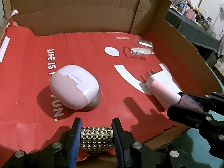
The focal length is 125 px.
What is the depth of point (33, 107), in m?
0.14
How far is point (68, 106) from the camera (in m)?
0.12
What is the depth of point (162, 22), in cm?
25.6
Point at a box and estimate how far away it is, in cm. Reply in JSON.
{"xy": [76, 11], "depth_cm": 22.0}
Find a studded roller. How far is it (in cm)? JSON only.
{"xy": [96, 139], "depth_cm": 10.3}
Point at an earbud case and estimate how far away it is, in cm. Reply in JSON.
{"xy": [74, 90], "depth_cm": 11.9}
